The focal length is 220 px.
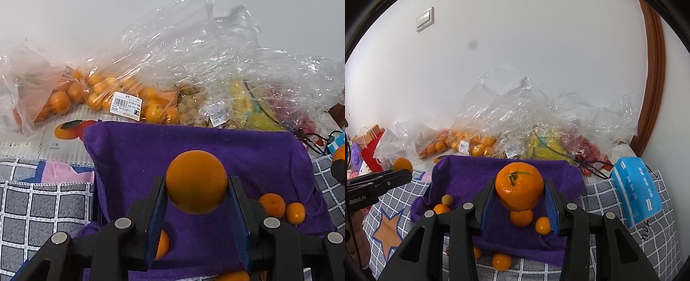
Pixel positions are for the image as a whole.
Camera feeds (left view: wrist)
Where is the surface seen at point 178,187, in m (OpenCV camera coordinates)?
(0.003, 0.023, 0.106)

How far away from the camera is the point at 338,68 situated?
38.2 cm

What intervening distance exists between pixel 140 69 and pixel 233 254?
307 millimetres

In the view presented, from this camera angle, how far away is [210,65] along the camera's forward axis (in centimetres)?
35.3

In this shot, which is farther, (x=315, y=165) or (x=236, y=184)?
(x=315, y=165)

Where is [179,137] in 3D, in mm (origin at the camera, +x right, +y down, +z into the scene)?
(11, -5, 327)

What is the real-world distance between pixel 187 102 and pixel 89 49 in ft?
0.70

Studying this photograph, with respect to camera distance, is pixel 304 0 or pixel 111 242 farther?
pixel 304 0

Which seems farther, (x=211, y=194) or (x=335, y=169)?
(x=335, y=169)

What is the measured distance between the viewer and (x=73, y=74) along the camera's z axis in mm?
364

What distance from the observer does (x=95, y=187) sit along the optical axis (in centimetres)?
24.0

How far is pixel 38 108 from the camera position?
25.6cm

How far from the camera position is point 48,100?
0.32 meters

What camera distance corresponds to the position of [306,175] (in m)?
0.31

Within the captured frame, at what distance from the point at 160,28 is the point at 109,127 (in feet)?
0.54

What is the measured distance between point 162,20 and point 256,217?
292 millimetres

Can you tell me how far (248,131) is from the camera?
13.66 inches
